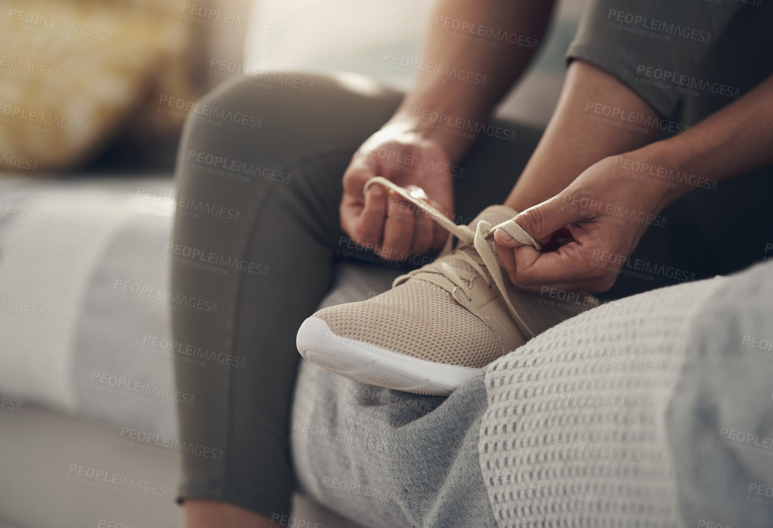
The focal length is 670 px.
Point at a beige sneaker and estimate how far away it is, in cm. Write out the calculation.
Location: (435, 314)
Edge pixels: (315, 362), (593, 298)
Span in pixels = sqrt((593 - 315)**2 + (362 - 298)**2) = 285 px
Real span ~ 22.0 cm
Distance = focal length * real span / span in pixels = 670 * 22.0 / 285 = 51.7 cm
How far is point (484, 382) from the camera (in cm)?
44.3
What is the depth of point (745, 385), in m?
0.34
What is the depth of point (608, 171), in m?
0.51
